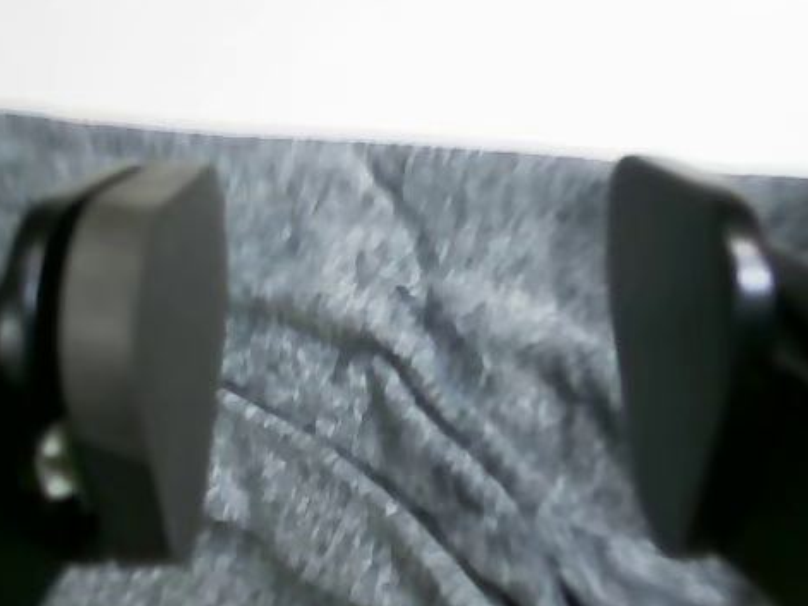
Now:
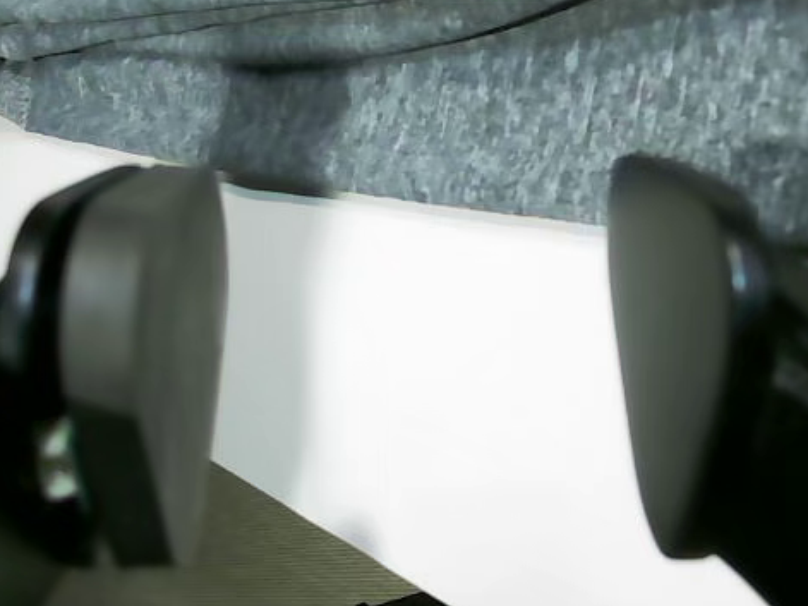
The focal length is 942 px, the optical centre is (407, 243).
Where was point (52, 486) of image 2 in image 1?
on the gripper
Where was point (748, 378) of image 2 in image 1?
on the gripper
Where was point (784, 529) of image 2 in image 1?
on the gripper
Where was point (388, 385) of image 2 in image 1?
out of view
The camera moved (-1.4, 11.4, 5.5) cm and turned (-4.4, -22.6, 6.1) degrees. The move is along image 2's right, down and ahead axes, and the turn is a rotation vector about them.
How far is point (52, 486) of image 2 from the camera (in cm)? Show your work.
In image 1: it moves with the camera, so can't triangulate
Estimated depth ≈ 8.3 cm
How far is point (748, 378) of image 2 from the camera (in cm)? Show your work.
In image 1: it moves with the camera, so can't triangulate
Estimated depth ≈ 8.0 cm
